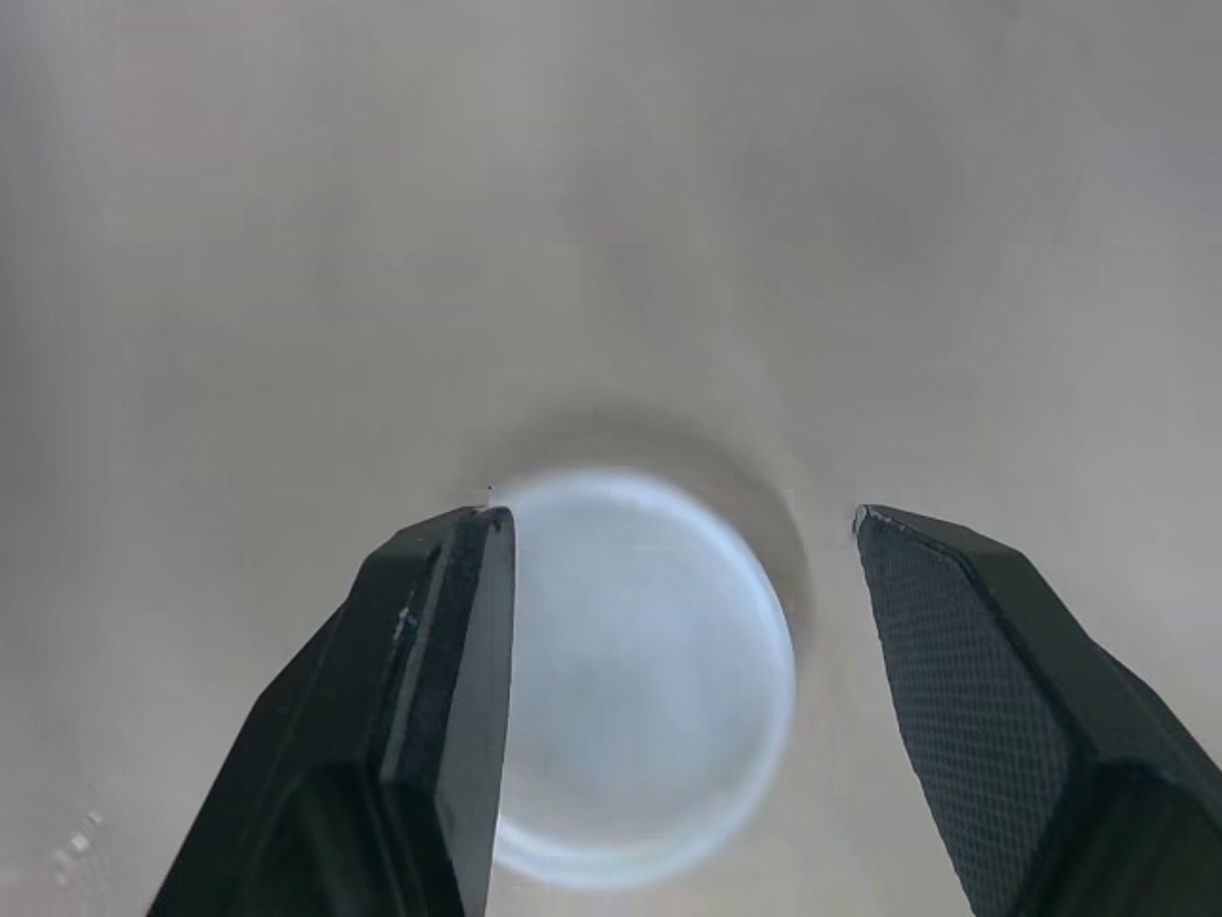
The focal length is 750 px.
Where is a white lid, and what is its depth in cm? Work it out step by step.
Location: (652, 696)
Edges: (643, 476), (646, 881)
Apparent size = √((646 − 643)² + (881 − 476)²) = 405 px
True size ≈ 6.2 cm
Depth = focal length × true size ÷ apparent size = 750 × 6.2 ÷ 405 = 11.5 cm
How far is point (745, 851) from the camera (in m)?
0.111
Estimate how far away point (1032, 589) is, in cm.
7.2
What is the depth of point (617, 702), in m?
0.117
